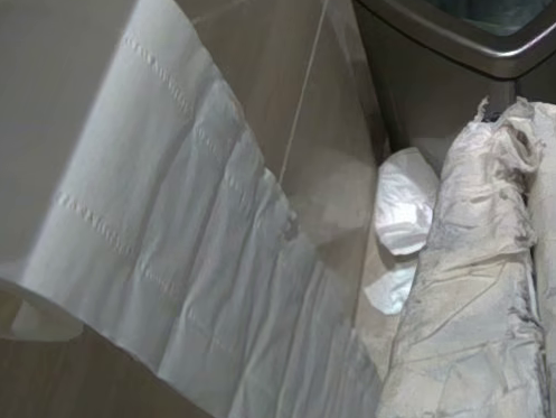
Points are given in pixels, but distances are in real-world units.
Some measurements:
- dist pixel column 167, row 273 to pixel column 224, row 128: 58 millimeters.
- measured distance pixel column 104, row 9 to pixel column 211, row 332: 118 millimeters.
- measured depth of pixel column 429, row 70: 665 millimeters.
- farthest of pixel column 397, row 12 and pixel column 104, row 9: Pixel column 397, row 12.
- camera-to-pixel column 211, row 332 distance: 273 millimeters.
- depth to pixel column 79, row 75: 207 millimeters.
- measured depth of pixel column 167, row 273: 241 millimeters.
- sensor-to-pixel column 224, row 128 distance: 267 millimeters.
